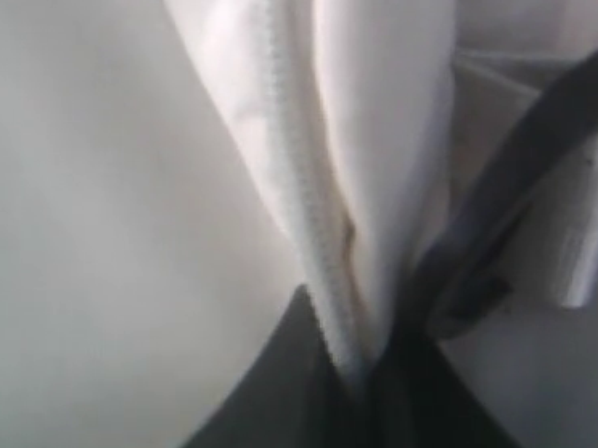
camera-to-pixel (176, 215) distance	0.146 metres
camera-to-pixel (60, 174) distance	0.148 metres
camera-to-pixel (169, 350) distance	0.154 metres
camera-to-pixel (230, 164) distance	0.142 metres
